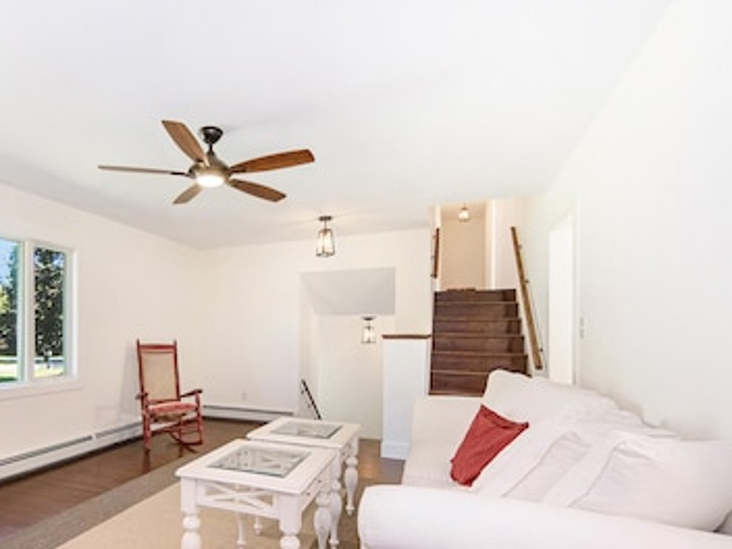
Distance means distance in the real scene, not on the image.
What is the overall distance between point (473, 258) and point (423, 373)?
4112mm

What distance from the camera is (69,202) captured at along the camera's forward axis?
11.6 ft

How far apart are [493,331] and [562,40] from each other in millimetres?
3835

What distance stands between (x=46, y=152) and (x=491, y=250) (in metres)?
5.91

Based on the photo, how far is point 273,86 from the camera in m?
2.19

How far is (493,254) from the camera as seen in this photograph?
704 centimetres

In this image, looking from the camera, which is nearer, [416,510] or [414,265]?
[416,510]

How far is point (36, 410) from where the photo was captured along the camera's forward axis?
3.04 meters

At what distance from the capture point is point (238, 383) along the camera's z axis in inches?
218

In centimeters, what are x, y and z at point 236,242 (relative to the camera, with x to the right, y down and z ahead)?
(-172, -39, 558)

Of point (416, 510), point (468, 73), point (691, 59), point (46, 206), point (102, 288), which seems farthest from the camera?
point (102, 288)

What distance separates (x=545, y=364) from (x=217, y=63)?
12.8 feet

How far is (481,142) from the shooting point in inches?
125

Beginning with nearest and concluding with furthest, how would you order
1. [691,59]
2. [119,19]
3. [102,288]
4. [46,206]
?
[119,19] < [691,59] < [46,206] < [102,288]

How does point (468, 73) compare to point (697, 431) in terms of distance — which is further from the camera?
point (468, 73)

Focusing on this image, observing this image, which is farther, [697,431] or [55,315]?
[55,315]

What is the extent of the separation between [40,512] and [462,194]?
4007mm

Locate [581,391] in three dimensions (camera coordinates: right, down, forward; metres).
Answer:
(0.90, 0.56, 2.30)

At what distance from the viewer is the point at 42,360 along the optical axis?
10.8 feet

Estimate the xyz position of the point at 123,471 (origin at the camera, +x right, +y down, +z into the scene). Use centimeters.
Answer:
(-199, 162, 314)

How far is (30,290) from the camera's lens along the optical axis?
3.21 meters

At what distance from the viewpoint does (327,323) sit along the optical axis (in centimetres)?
694

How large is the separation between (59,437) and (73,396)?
39 centimetres
